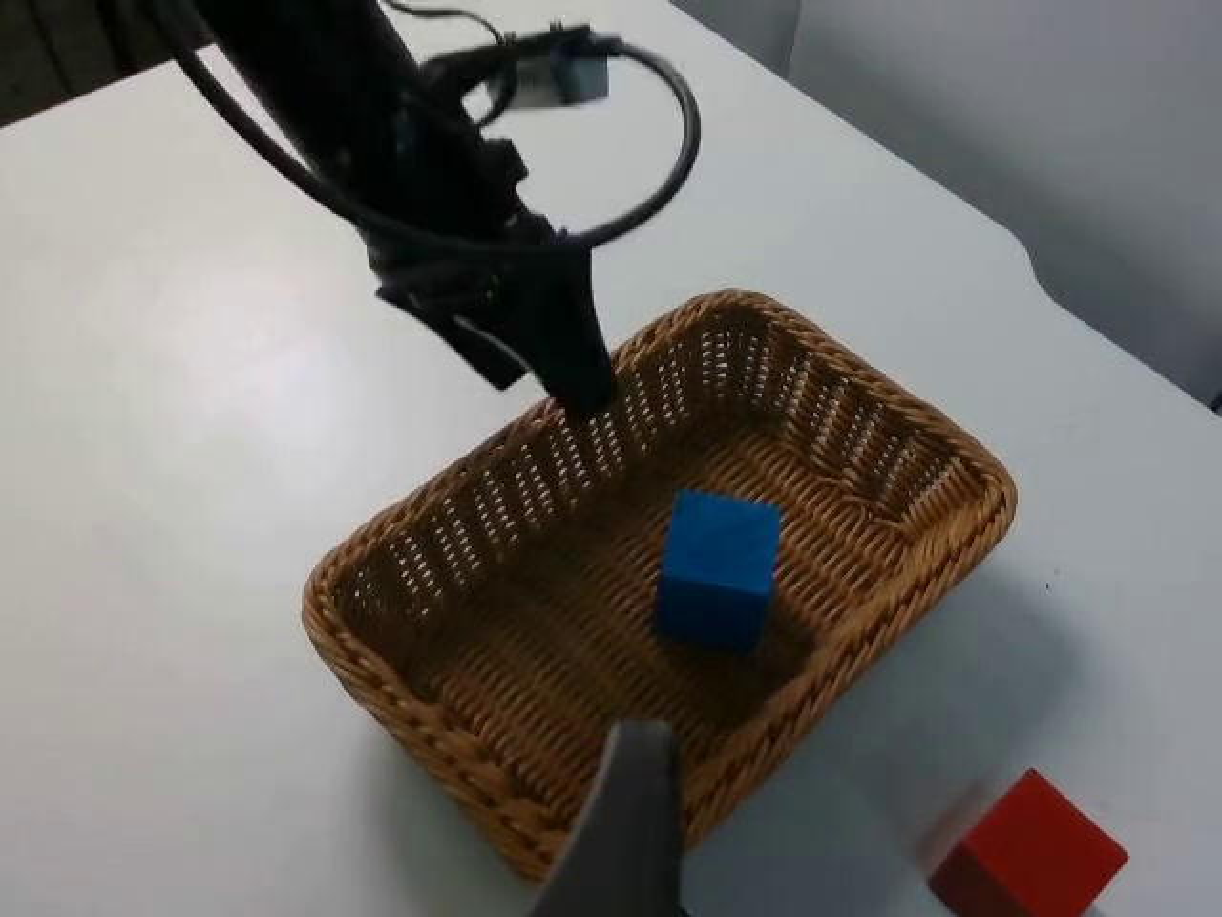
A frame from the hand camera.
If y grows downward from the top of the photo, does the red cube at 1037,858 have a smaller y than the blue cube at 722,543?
no

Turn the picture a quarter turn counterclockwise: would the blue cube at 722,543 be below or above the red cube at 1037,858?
below

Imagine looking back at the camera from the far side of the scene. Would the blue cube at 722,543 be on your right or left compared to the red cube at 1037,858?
right

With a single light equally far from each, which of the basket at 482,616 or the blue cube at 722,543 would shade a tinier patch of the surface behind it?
the blue cube

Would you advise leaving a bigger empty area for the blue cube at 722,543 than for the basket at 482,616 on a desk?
no

